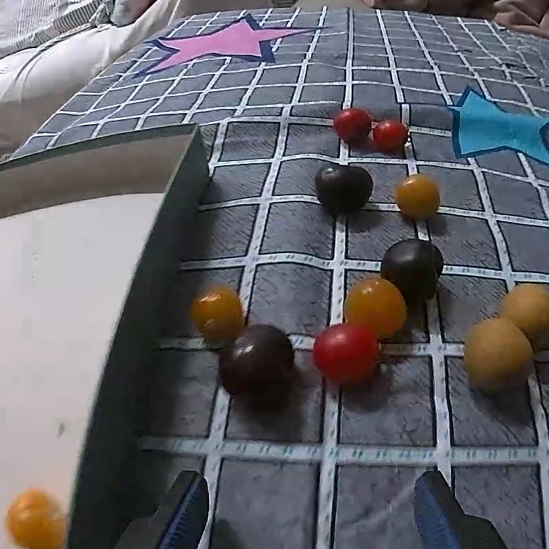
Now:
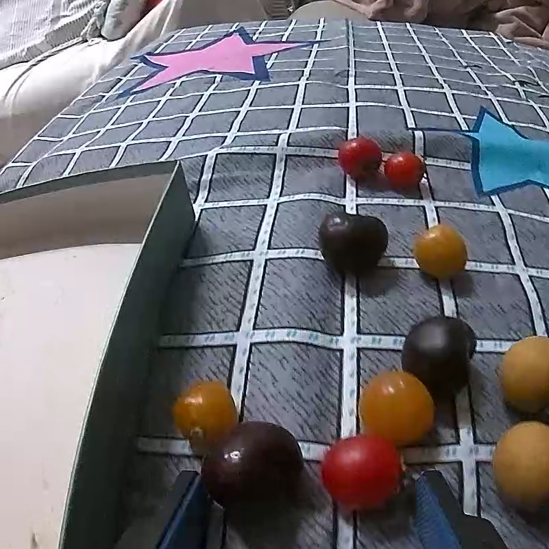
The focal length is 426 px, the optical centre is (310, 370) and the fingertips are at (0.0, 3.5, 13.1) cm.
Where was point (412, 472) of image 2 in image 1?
[389, 362]
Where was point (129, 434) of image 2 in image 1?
[152, 337]
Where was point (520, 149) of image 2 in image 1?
[499, 120]
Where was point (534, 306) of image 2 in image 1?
[500, 243]
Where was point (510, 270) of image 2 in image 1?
[480, 215]
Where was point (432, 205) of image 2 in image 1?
[413, 164]
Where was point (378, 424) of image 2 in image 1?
[360, 317]
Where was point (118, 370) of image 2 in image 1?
[145, 286]
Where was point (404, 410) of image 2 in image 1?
[381, 306]
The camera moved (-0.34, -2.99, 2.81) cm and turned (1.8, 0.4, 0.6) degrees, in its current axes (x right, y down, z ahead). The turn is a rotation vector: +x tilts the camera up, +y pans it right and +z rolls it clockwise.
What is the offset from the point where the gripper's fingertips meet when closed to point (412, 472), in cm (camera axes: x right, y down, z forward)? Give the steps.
Same point in image 1: (389, 362)
Lens distortion: small
With the camera's turn undone = (389, 362) rotated by (-1.8, -0.4, -0.6) degrees = (386, 375)
Shift in y = 375 - 472 = -97 px
Pixels from centre = 375 - 370 = 5 px
Depth = (focal length · move down - pixels from centre · move ahead) / shift = (426 · (-2.99) - 5 · 2.81) / (-97) = (-1273.74 - 14.05) / (-97) = -1287.79 / (-97) = 13.3 cm
Right of the camera ≈ 3.3 cm
Down from the camera ≈ 3.3 cm
From the fingertips = (right, down, depth) - fingertips = (3.3, 3.3, 13.3) - (0.0, 3.5, 13.1) = (3.3, -0.2, 0.2) cm
Between the fingers? maybe
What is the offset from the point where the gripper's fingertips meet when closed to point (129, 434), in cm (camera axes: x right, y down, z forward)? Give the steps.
Same point in image 1: (152, 337)
Lens distortion: too large to triangulate
Estimated depth ≈ 12.7 cm
Right of the camera ≈ -5.8 cm
Down from the camera ≈ 2.1 cm
From the fingertips = (right, down, depth) - fingertips = (-5.8, 2.1, 12.7) - (0.0, 3.5, 13.1) = (-5.8, -1.4, -0.4) cm
Between the fingers? no
